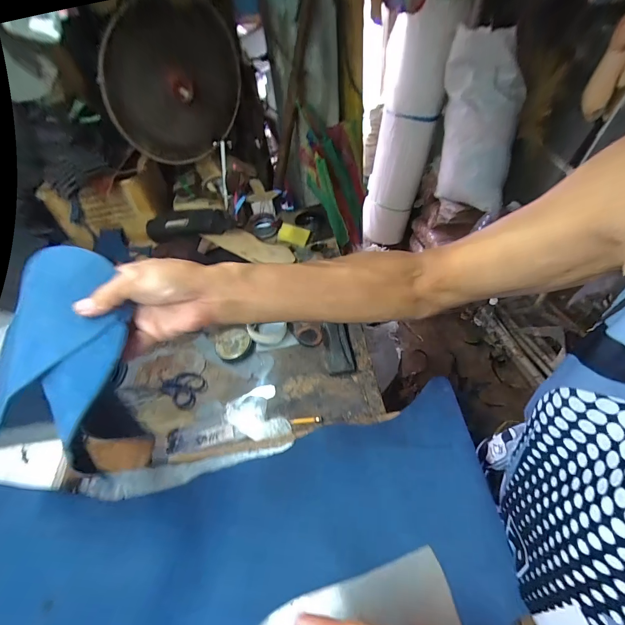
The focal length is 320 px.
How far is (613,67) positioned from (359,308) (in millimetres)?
1371

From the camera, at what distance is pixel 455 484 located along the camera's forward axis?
45.7 centimetres

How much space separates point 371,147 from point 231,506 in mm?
2347

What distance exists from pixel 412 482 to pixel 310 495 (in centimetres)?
16.1

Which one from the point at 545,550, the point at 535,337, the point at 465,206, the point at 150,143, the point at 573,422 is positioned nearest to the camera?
the point at 573,422

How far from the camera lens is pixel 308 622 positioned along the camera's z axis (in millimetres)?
296

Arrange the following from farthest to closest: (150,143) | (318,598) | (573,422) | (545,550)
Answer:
(150,143) → (318,598) → (545,550) → (573,422)

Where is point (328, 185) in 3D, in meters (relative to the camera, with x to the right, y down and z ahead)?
(0.046, -0.326, 0.857)

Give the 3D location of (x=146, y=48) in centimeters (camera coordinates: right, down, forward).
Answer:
(-38.0, -61.2, 82.9)

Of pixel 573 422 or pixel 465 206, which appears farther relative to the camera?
pixel 465 206

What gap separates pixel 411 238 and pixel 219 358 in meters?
1.646

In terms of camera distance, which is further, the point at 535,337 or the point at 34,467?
the point at 535,337

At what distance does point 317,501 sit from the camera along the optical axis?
483 mm

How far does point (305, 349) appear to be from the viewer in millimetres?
682

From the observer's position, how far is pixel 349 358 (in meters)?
0.635

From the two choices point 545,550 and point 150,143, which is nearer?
point 545,550

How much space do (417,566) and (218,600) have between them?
0.269 meters

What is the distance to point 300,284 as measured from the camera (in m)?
0.336

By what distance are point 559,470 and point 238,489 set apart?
1.399 ft

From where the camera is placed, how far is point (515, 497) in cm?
33.5

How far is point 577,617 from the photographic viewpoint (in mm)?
242

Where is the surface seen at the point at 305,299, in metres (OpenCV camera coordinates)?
(-0.006, -0.013, 0.341)

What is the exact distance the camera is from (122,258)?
3.037 feet
